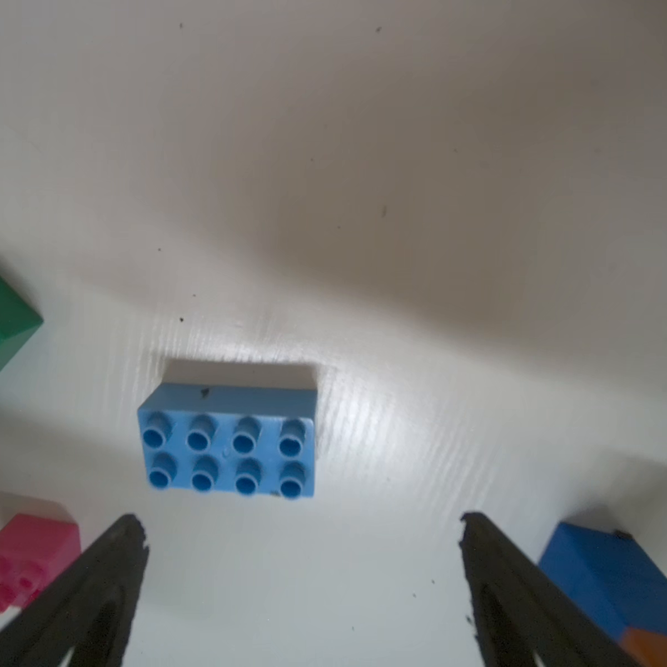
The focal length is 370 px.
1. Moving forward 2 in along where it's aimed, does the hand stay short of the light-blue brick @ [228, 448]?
nope
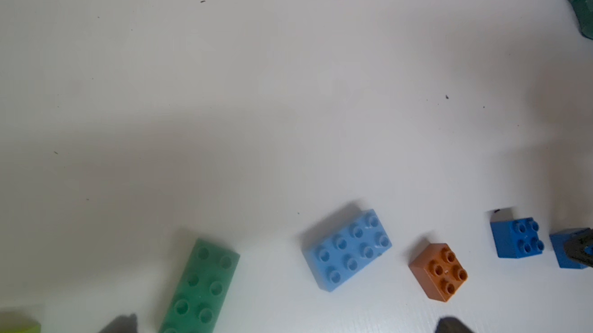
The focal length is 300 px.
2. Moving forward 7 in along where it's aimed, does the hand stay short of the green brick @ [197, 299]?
nope
